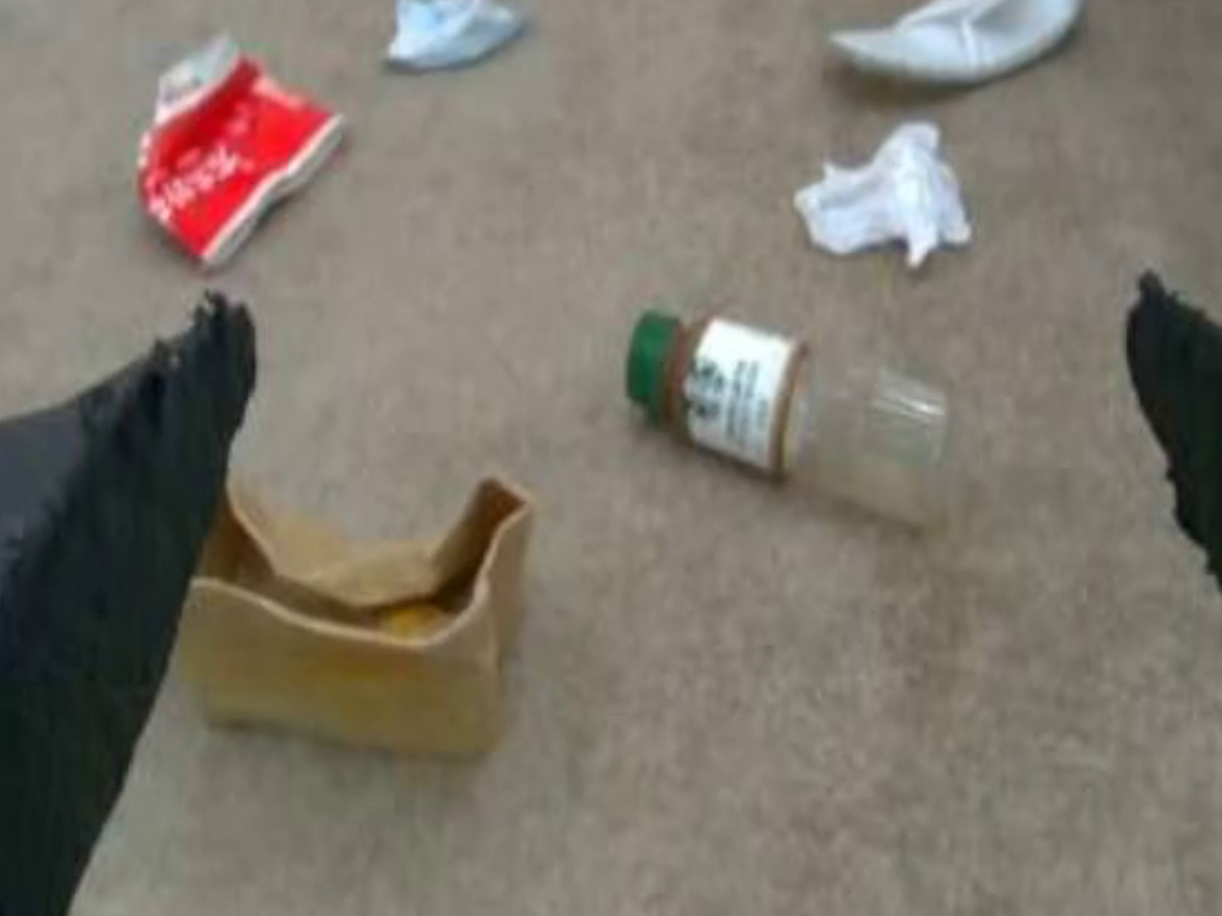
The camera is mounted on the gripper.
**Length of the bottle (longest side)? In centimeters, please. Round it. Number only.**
16

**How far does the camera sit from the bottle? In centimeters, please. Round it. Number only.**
54

